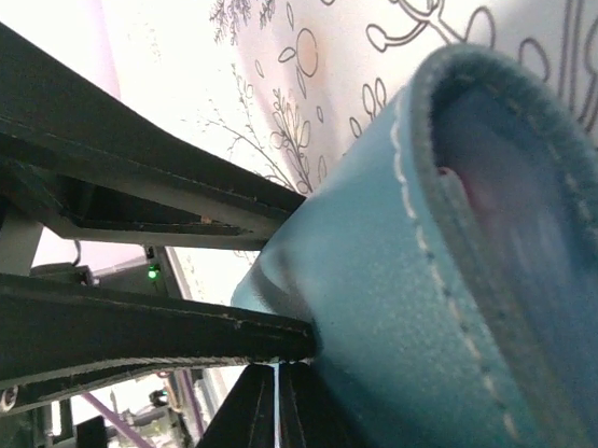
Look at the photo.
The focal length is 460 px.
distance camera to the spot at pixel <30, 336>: 6 centimetres.
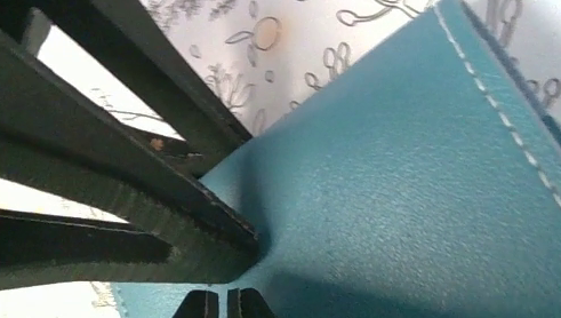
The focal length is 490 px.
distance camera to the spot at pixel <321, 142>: 9 centimetres.
